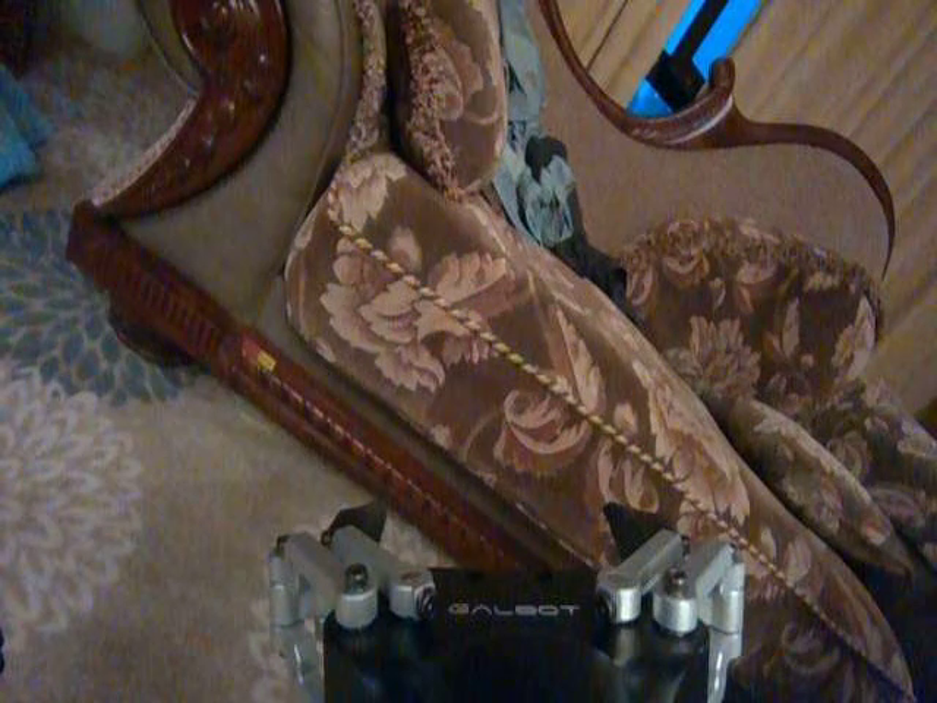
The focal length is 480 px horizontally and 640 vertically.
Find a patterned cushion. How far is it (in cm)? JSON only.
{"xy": [505, 358], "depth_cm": 67.5}
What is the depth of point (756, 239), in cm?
130.9
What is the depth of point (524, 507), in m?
0.740
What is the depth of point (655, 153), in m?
1.468
